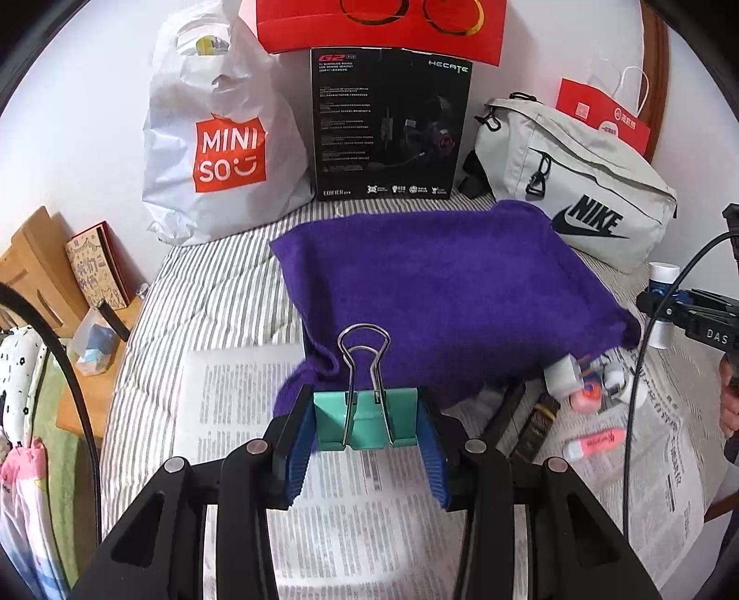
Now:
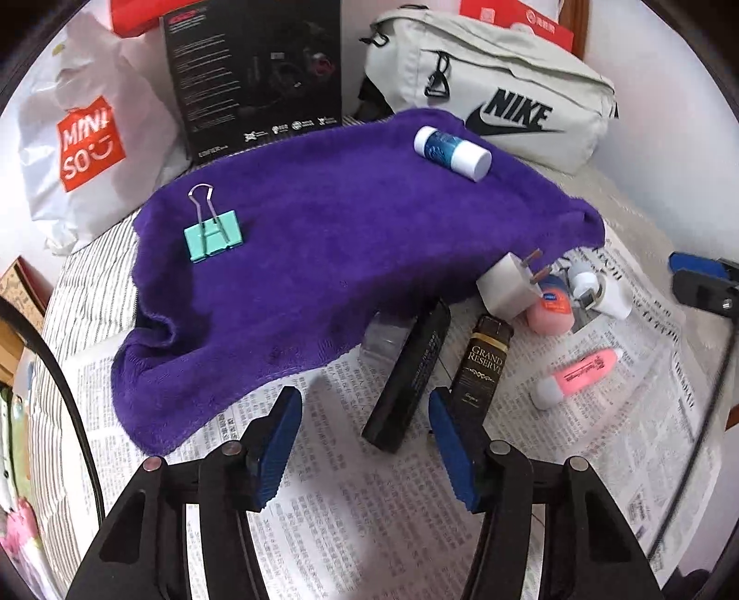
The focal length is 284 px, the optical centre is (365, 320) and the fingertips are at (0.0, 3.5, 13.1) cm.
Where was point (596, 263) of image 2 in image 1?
[628, 361]
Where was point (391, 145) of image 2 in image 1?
[494, 235]
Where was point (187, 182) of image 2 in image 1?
[326, 226]
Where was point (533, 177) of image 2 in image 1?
[596, 284]
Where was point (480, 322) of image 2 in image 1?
[541, 398]
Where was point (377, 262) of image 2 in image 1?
[477, 336]
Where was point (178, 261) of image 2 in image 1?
[324, 299]
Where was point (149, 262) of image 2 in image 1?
[304, 294]
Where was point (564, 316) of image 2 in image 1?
[595, 401]
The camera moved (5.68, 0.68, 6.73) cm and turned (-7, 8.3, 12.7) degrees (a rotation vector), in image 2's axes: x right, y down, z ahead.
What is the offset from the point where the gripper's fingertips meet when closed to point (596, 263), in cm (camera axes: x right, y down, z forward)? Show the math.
Match in image 1: (628, 361)
Lens distortion: too large to triangulate
Depth ≈ 19.1 cm
Right of the camera ≈ 21.1 cm
Down from the camera ≈ -5.2 cm
From the fingertips = (right, down, depth) - fingertips = (21.1, -5.2, 19.1) - (0.0, 3.5, 13.1) = (21.1, -8.7, 6.0) cm
Would closing now pinch that exact spot? no
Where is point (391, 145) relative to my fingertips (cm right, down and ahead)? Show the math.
Match in image 1: (494, 235)
Lens distortion: too large to triangulate
Depth ≈ 26.2 cm
Right of the camera ≈ 2.8 cm
Down from the camera ≈ -18.8 cm
From the fingertips = (right, down, depth) - fingertips = (2.8, -18.8, 26.2) - (0.0, 3.5, 13.1) = (2.8, -22.3, 13.1) cm
Would closing now pinch that exact spot? no
